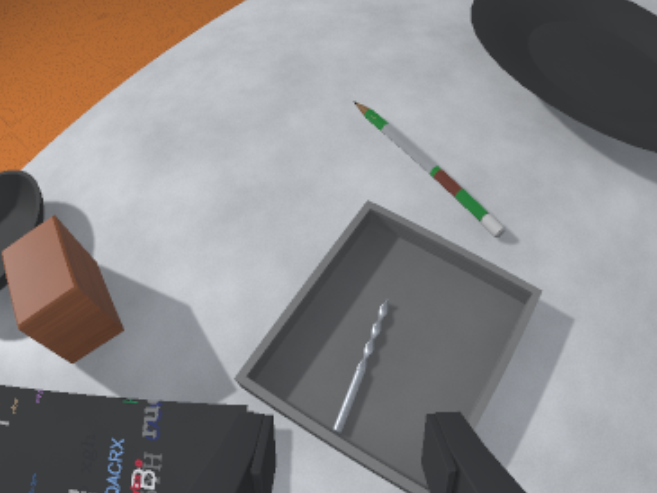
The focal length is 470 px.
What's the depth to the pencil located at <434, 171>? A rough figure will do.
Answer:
Around 10 inches
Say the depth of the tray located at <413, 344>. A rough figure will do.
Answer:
Around 8 inches
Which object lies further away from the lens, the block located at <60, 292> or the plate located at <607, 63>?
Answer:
The plate
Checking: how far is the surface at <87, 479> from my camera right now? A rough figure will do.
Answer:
Around 6 inches
